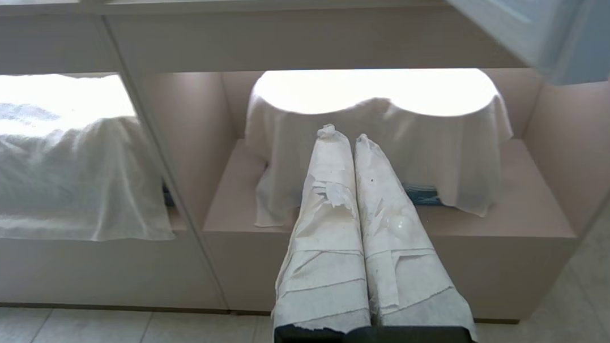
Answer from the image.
<question>200 centimeters — is the spot at pixel x=249, y=210 closer than that to the camera?</question>
<answer>Yes</answer>
<question>How far does the camera sit from the spot at pixel x=38, y=335 in cm? Round it.</question>
<answer>112 centimeters</answer>
<question>Identify the one closer to the camera: the spot at pixel x=146, y=307 or the spot at pixel x=38, y=92.</question>
<answer>The spot at pixel x=38, y=92</answer>
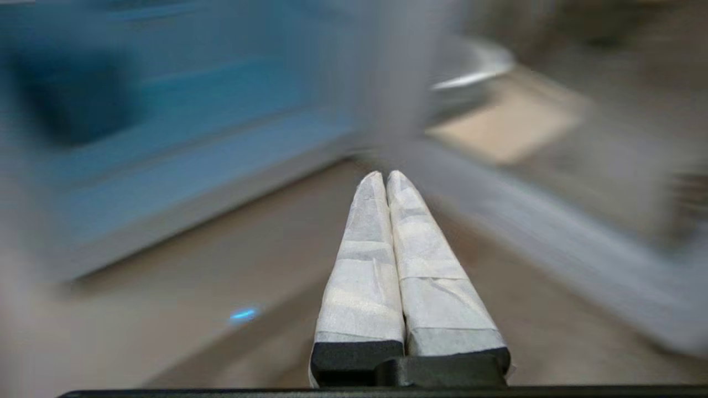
<question>20 centimeters — is the spot at pixel x=43, y=263 closer than that to the camera?</question>
<answer>No</answer>
<question>How far does the camera sit from the spot at pixel x=210, y=340 in cm? Round it.</question>
<answer>32 centimeters</answer>
<question>Identify the one closer to the camera: the spot at pixel x=238, y=54 or the spot at pixel x=243, y=209.</question>
<answer>The spot at pixel x=243, y=209</answer>
